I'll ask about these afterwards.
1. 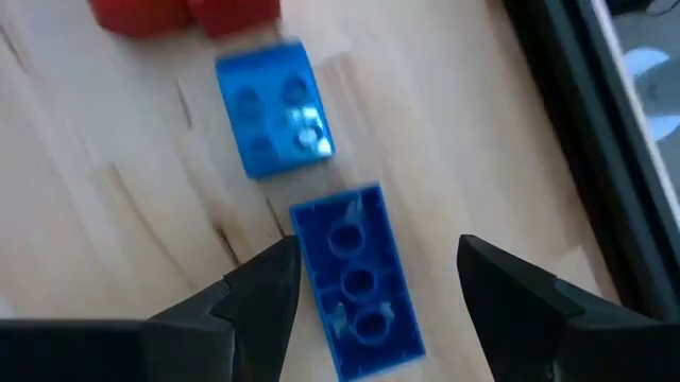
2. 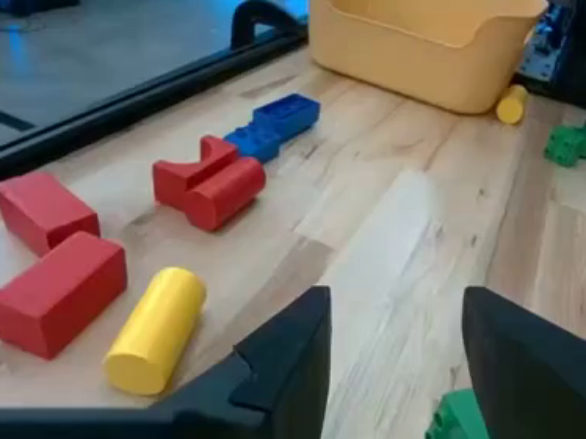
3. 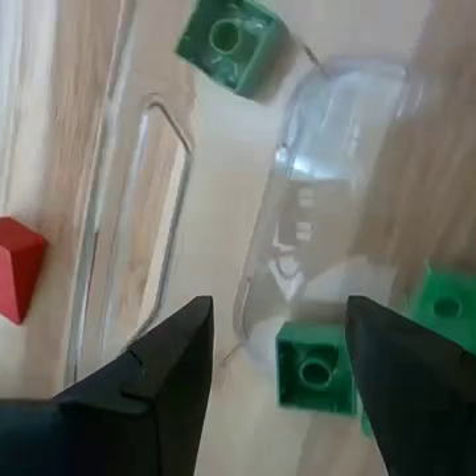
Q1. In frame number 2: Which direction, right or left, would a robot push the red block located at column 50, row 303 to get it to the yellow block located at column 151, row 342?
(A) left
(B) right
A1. (B)

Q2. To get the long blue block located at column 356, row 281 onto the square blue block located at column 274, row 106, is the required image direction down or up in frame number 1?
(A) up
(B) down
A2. (A)

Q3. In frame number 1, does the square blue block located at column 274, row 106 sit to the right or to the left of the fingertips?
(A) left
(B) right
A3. (A)

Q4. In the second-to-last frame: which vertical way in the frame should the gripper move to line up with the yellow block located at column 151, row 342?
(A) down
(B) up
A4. (A)

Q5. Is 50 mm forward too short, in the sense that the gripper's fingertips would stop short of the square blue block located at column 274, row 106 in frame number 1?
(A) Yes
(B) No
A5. (B)

